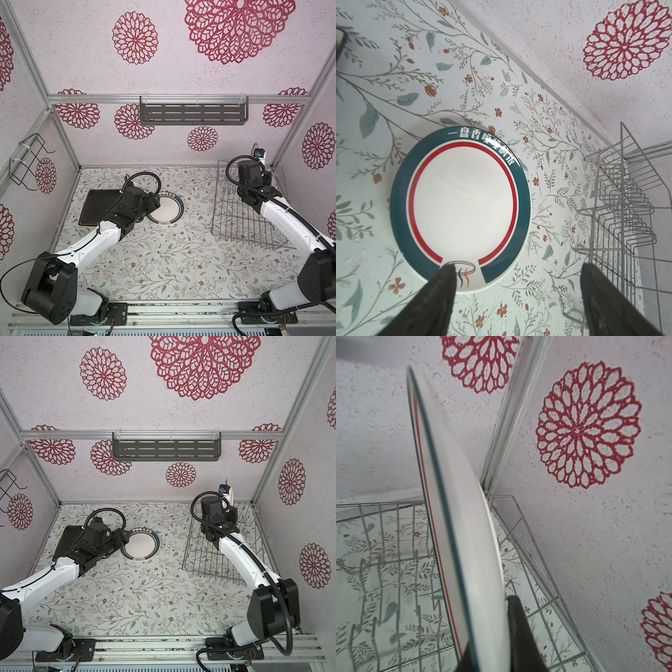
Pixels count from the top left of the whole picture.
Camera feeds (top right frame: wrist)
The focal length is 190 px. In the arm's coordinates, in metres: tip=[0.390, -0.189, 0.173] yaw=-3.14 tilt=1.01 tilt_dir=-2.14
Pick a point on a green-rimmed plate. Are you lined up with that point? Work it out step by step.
Green-rimmed plate: at (463, 203)
Where the gripper would land if lowered vertically: (423, 254)
Gap right in the image: about 0.048 m
Gap up in the image: about 0.059 m
Image right, in the arm's axes = (cos(yaw), sin(yaw)) = (cos(-3.14), sin(-3.14)) = (-1.000, -0.002)
Image up, in the arm's axes = (-sin(yaw), cos(yaw)) = (0.002, -1.000)
Move = gap right * image right + gap up * image up = 0.048 * (-1.000, -0.002) + 0.059 * (0.002, -1.000) = (-0.048, -0.059) m
New position = tip + move = (0.390, -0.189) + (-0.048, -0.059) = (0.342, -0.248) m
Distance to move = sqrt((-0.048)^2 + (-0.059)^2) = 0.076 m
Lined up (within 0.02 m)? 0.076 >= 0.02, so no
